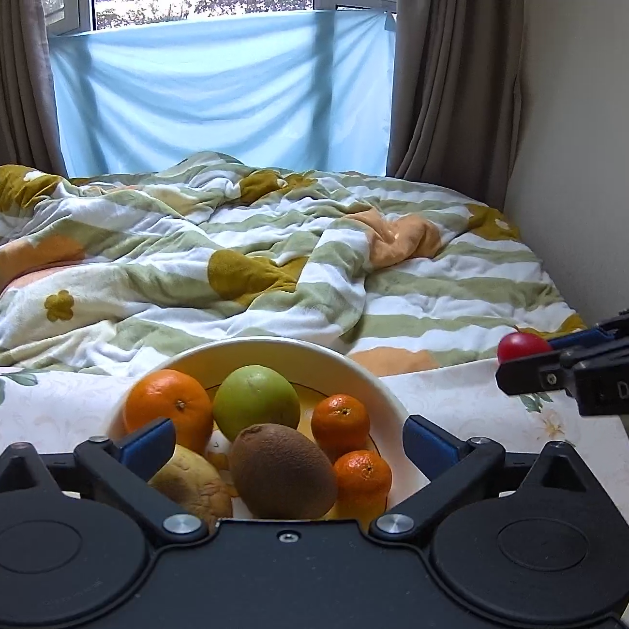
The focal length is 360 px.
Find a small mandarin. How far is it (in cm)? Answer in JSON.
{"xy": [362, 477], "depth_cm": 18.3}
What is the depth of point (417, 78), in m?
0.900
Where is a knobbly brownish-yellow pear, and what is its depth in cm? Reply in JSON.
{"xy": [192, 484], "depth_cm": 15.3}
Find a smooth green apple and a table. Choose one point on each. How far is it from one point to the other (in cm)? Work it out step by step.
Smooth green apple: at (258, 409), depth ~ 20.1 cm
Table: at (47, 402), depth ~ 25.0 cm
Difference across the image ~ 18.5 cm
Depth difference = 25.0 - 20.1 = 4.9 cm
Total distance = sqrt(difference across the image**2 + depth difference**2) = sqrt(18.5**2 + 4.9**2) = 19.1 cm
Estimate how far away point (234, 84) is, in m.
1.052
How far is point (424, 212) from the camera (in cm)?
81.1
